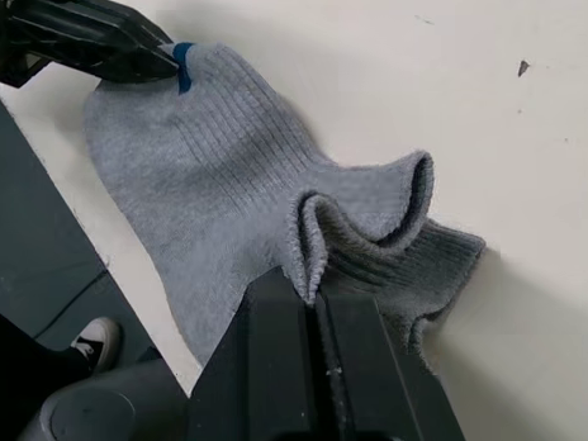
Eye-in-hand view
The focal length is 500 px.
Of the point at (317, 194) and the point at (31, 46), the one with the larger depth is the point at (31, 46).
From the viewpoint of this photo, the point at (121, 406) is 34.1 cm away.
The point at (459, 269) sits 14.8 cm from the camera.
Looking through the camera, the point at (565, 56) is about 18.0 cm away.
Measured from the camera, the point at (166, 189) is 20.2 cm away.
